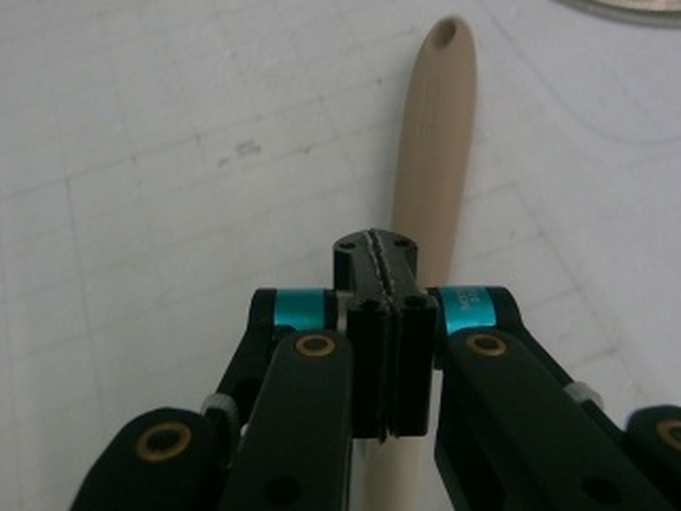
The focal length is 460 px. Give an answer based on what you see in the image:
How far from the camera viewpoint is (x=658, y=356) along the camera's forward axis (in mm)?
133

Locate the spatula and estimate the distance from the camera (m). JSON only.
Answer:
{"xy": [433, 160], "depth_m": 0.152}

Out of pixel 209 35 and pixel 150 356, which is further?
pixel 209 35

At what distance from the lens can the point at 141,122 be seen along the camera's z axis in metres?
0.168

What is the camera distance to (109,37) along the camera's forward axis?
186mm

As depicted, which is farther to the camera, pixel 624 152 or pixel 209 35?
pixel 209 35

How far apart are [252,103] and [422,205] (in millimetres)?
76

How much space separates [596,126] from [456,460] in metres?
0.143

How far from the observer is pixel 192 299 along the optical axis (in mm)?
140

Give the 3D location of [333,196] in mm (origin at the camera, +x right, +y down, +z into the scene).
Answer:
(-3, -19, 154)

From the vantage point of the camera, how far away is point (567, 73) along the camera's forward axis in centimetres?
17.6

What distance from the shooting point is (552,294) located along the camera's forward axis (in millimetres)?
140

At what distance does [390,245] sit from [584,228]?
0.087m

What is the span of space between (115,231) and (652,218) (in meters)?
0.174

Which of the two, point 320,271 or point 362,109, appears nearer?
point 320,271

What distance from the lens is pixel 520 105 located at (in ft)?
0.557

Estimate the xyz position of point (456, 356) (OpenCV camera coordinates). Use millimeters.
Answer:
(16, 14, 66)

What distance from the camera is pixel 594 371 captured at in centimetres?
13.1
